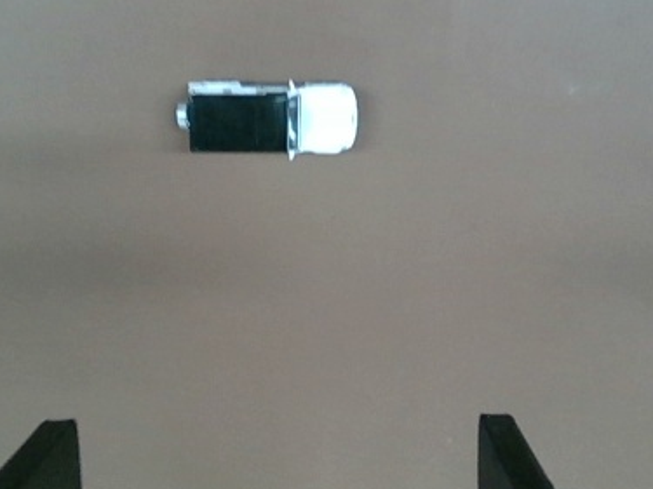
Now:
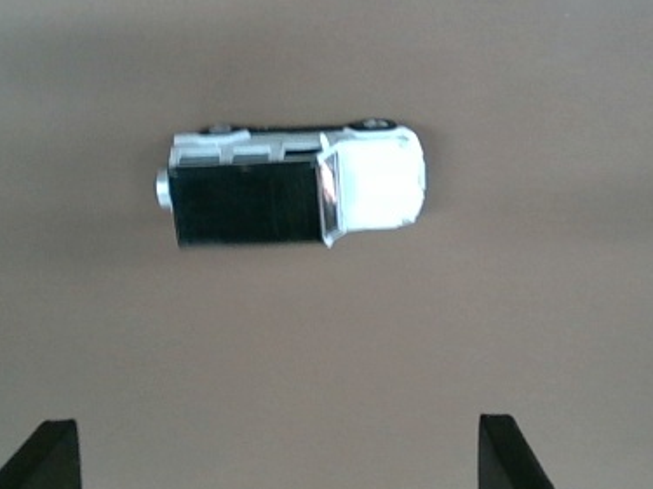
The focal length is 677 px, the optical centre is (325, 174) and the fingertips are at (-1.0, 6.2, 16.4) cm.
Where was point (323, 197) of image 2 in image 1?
[289, 123]
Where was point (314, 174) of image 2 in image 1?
[285, 105]
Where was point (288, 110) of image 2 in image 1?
[266, 71]
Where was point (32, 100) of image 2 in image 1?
[87, 53]
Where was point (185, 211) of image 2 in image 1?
[197, 126]
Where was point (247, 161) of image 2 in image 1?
[240, 94]
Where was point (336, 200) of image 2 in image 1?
[297, 129]
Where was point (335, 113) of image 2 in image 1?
[298, 75]
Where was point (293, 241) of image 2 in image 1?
[268, 152]
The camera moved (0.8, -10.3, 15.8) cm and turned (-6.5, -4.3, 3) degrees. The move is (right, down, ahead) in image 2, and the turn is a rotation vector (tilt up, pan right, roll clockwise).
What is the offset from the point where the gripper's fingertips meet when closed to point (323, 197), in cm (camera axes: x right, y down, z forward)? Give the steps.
In image 1: (289, 123)
Lens distortion: small
Without the rotation = (289, 123) rotated by (6.5, 4.3, -3) degrees = (335, 46)
Disparity in y = 46 − 197 = -151 px
Pixels from centre = 46 − 174 = -128 px
Depth = (focal length × move down − pixels from centre × move ahead) / disparity = (677 × (-10.3) − (-128) × 15.8) / (-151) = (-6973.1 − (-2022.4)) / (-151) = -4950.7 / (-151) = 32.8 cm
Right of the camera = (x − centre x) × depth / focal length = (323 − 325) × 32.8 / 677 = -0.1 cm
Down from the camera = (y − centre y) × depth / focal length = (197 − 174) × 32.8 / 677 = 1.1 cm
From the fingertips = (right, down, depth) − fingertips = (-0.1, 1.1, 32.8) − (-1.0, 6.2, 16.4) = (0.9, -5.1, 16.4) cm
Between the fingers? no
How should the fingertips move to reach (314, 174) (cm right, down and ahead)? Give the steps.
In image 1: (285, 105)
Lens distortion: small
Without the rotation = (285, 105) rotated by (6.5, 4.3, -3) degrees = (330, 27)
Disparity in y = 27 − 174 = -147 px
Pixels from centre = 27 − 174 = -147 px
Depth = (focal length × move down − pixels from centre × move ahead) / disparity = (677 × (-10.3) − (-147) × 15.8) / (-147) = (-6973.1 − (-2322.6)) / (-147) = -4650.5 / (-147) = 31.6 cm
Right of the camera = (x − centre x) × depth / focal length = (314 − 325) × 31.6 / 677 = -0.5 cm
Down from the camera = (y − centre y) × depth / focal length = (174 − 174) × 31.6 / 677 = 0.0 cm
From the fingertips = (right, down, depth) − fingertips = (-0.5, 0.0, 31.6) − (-1.0, 6.2, 16.4) = (0.5, -6.2, 15.2) cm
Between the fingers? no
